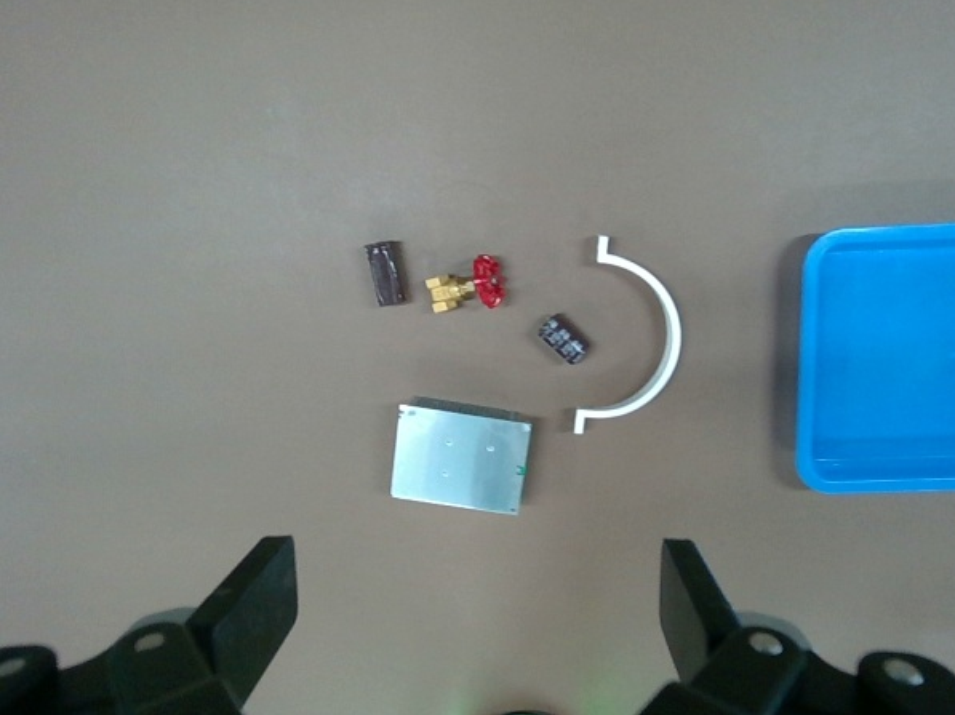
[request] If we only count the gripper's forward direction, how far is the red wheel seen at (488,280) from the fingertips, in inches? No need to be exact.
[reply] About 17 in, forward only.
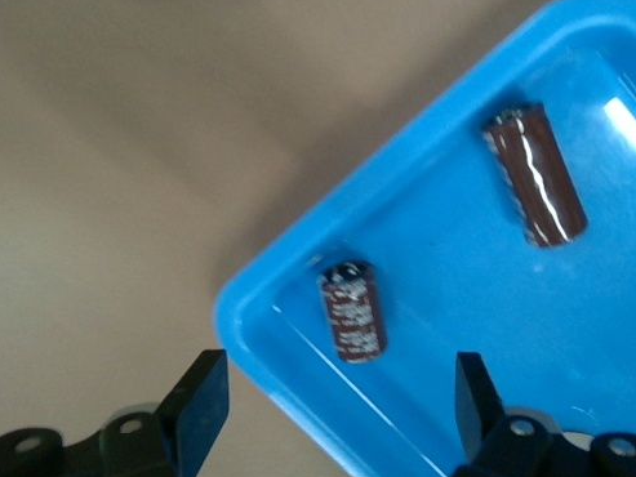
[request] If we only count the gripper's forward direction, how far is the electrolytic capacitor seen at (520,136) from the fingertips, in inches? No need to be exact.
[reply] About 2 in, forward only.
